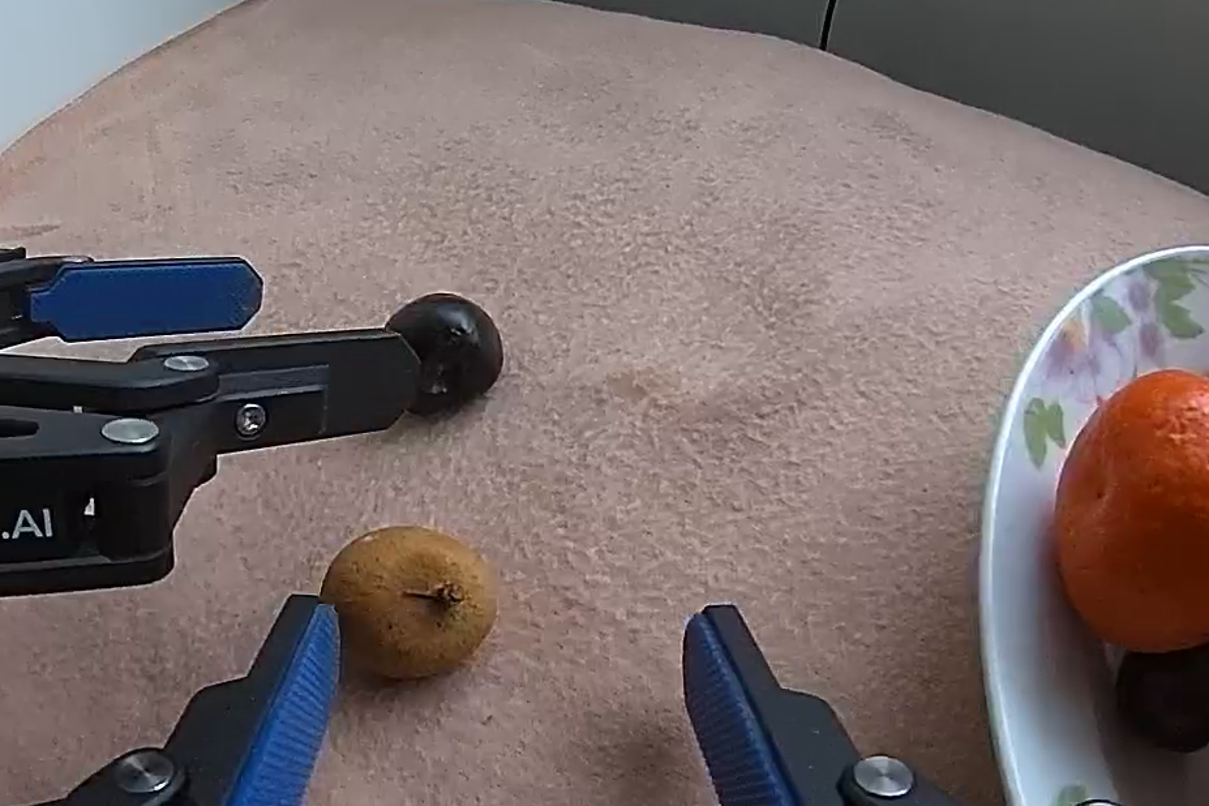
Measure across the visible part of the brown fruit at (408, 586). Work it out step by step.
Physical span ≈ 2.6 cm
Opposite edges: (408, 527), (408, 678)
Span in pixels = 678 − 527 = 151 px
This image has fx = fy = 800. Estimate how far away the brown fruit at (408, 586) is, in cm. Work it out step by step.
Distance = focal length × physical span ÷ span in pixels = 800 × 2.6 ÷ 151 = 13.8 cm
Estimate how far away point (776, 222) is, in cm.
19.7
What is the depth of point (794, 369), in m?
0.16
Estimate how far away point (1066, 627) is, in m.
0.10
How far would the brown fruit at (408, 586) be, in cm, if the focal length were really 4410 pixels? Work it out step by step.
Distance = focal length × physical span ÷ span in pixels = 4410 × 2.6 ÷ 151 = 75.9 cm
